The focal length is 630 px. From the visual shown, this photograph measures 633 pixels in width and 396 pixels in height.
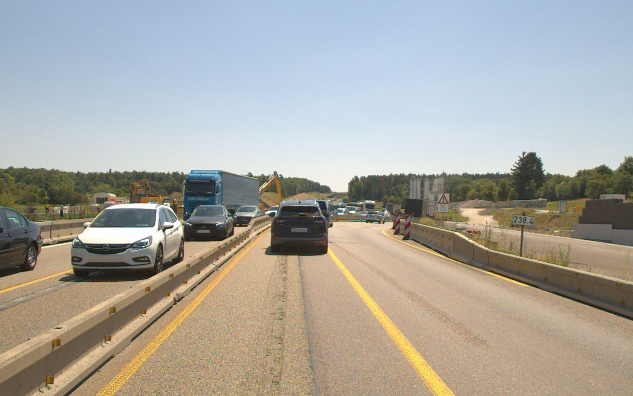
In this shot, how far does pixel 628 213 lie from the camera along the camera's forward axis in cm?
7502

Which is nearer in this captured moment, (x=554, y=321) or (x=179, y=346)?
(x=179, y=346)

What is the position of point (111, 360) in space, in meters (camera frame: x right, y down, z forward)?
(-1.96, 1.48, 5.98)

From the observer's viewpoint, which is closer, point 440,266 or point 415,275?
point 415,275

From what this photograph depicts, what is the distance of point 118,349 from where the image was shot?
6.19 m

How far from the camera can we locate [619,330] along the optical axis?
27.5ft

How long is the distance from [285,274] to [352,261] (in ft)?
12.9

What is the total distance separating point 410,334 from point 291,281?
5.10 m

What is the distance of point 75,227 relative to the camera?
2556 cm

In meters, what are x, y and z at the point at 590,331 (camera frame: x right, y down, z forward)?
(3.50, 1.62, 8.12)

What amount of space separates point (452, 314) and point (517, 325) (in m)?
1.01

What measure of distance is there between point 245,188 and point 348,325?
5023 centimetres

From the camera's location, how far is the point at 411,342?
23.1 ft

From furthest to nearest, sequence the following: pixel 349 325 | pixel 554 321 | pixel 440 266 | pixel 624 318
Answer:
pixel 440 266 → pixel 624 318 → pixel 554 321 → pixel 349 325

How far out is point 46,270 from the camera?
14409mm

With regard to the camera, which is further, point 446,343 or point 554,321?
point 554,321

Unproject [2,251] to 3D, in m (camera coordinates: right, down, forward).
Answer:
(-6.31, 1.04, 12.58)

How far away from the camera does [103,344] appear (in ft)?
19.9

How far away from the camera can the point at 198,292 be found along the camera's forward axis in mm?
10780

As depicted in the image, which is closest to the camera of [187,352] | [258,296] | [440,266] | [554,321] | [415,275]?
[187,352]

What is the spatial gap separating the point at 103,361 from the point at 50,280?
745cm

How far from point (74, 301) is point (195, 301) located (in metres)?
1.91

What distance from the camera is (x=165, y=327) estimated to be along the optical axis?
25.4 ft
